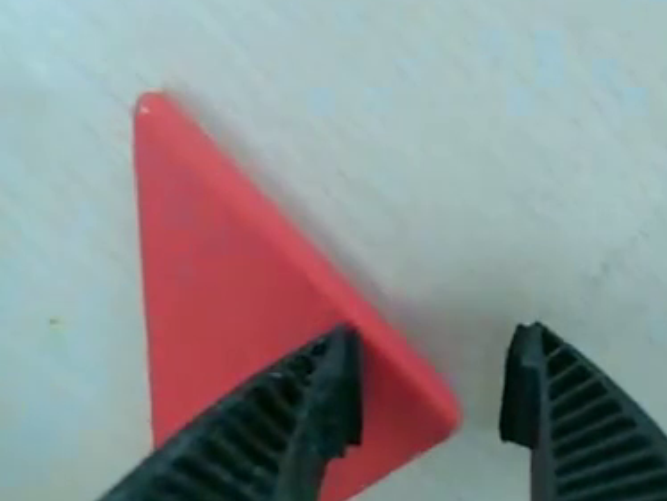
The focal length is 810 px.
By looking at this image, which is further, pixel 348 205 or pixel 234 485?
pixel 348 205

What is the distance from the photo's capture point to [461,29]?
4.35 inches

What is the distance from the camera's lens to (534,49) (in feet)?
0.36

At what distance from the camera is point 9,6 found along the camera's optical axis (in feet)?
0.39

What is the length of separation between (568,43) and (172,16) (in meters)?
0.06

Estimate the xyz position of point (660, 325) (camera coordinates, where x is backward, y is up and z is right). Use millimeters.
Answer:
(-125, -12, 52)

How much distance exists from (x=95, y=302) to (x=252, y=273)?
1.11 inches

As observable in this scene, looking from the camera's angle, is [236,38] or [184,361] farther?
[184,361]

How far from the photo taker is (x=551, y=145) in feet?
0.38

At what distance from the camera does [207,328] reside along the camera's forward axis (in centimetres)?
13.2

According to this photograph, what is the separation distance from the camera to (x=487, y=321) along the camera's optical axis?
0.422ft

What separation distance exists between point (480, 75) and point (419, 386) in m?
0.05

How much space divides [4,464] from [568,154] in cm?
11.3

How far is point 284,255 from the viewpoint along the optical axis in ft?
0.40

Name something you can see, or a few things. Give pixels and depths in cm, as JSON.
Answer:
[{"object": "red triangle", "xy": [234, 295], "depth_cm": 12.8}]

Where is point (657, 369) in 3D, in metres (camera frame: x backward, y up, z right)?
(-0.128, -0.020, 0.053)

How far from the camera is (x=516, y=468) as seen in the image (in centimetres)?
14.0
